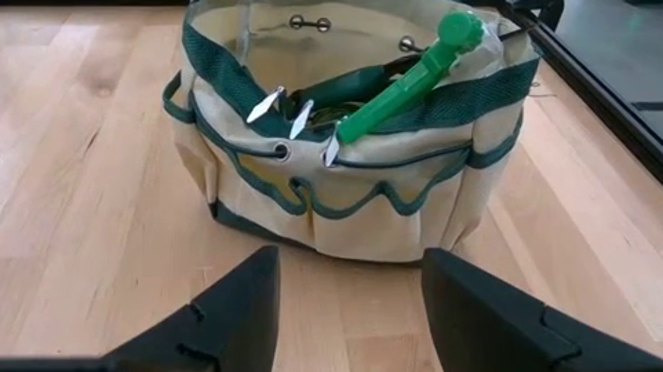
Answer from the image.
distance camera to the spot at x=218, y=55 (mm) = 226
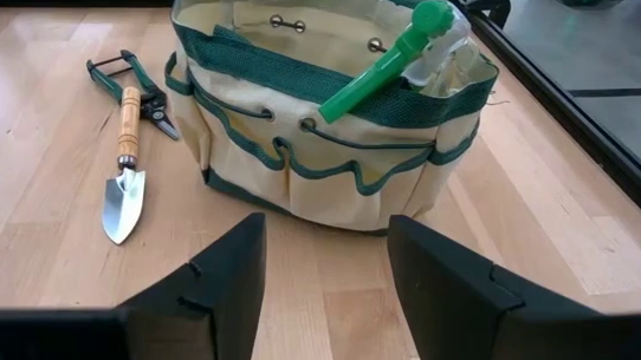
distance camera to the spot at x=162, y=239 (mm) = 280
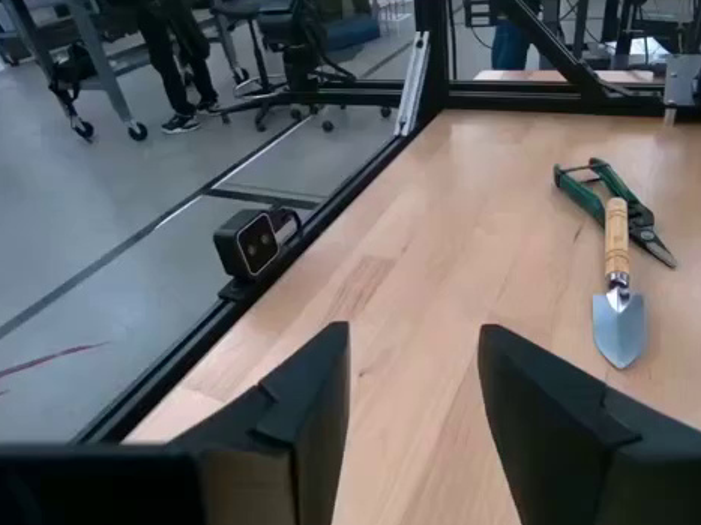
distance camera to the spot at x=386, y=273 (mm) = 411
